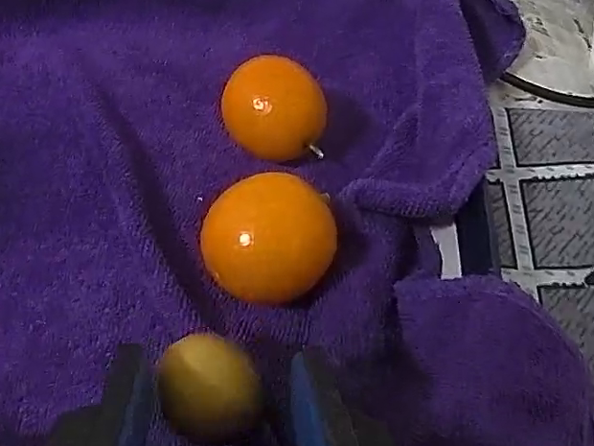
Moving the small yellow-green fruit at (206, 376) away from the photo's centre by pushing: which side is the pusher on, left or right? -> right
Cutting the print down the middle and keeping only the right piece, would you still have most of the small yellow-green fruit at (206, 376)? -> no
